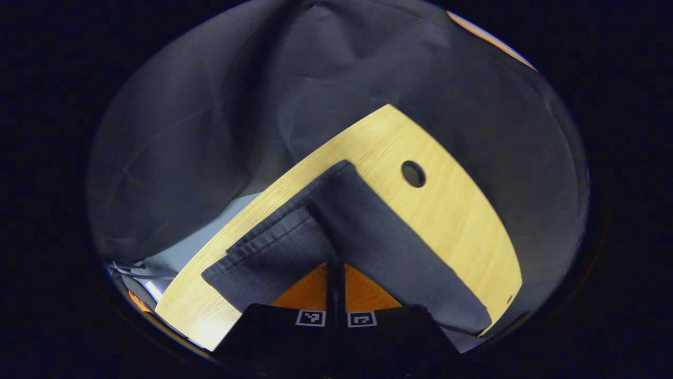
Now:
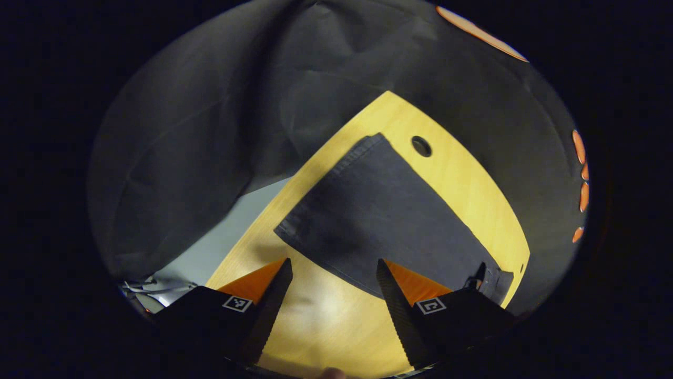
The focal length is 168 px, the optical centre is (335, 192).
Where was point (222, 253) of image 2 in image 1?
hidden
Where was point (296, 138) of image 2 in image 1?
[294, 147]
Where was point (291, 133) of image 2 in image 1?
[286, 142]
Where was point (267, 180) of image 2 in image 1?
[266, 180]
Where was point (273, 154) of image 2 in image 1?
[272, 158]
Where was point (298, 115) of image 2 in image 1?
[292, 127]
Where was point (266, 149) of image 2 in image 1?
[265, 153]
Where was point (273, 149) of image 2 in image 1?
[272, 154]
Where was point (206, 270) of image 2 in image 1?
hidden
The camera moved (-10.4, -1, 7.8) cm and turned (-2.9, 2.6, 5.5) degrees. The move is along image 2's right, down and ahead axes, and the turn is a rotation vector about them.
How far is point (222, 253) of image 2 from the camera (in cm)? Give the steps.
In image 1: hidden, so can't triangulate
Depth by eye ~ 79.9 cm
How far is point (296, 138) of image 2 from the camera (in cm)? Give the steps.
In image 1: (294, 147)
Lens distortion: too large to triangulate
Depth by eye ~ 62.7 cm
